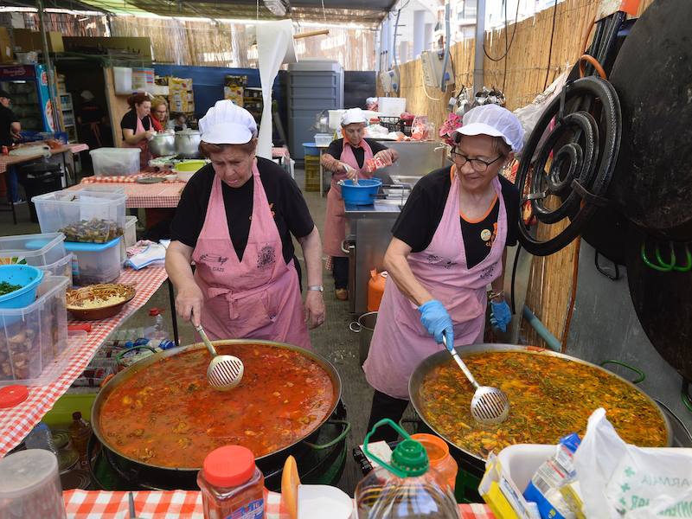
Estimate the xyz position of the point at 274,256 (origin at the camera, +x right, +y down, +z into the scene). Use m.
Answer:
(-0.40, -0.02, 2.69)

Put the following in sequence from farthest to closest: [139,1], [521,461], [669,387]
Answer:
1. [139,1]
2. [669,387]
3. [521,461]

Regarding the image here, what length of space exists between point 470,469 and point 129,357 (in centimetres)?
236

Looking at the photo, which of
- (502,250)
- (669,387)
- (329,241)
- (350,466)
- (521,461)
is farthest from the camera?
(329,241)

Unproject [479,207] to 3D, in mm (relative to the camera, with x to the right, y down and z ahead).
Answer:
(698, -274, 2508)

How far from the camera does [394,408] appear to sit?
2771 millimetres

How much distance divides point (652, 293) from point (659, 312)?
3.5 inches

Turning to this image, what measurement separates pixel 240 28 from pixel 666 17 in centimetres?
1865

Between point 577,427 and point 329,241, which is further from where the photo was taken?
point 329,241

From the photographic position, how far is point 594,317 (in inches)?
109

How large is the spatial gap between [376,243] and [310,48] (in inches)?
644

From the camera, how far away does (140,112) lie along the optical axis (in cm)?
751

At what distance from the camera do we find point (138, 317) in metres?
5.44

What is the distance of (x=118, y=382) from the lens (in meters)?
2.01

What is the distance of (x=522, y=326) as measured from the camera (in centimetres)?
430

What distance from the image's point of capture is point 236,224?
102 inches

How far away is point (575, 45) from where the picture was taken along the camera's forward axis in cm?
341

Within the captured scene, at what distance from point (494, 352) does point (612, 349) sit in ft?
2.58

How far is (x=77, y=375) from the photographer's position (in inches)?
80.6

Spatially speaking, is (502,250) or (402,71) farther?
(402,71)

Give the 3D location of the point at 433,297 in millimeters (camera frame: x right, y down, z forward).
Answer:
(445, 195, 2435)

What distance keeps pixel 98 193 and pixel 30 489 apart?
255 cm
